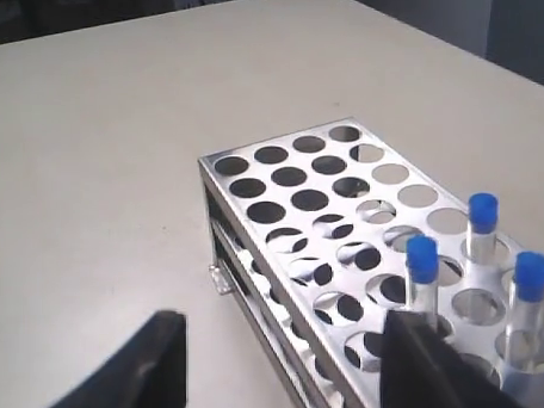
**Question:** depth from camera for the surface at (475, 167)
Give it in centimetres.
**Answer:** 48.4

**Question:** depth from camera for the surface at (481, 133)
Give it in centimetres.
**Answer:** 52.9

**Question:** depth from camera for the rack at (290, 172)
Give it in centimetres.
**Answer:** 34.4

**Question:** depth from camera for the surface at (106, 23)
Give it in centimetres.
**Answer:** 184.3

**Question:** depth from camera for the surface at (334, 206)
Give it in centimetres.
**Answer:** 31.3

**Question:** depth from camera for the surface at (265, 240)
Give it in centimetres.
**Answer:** 29.1

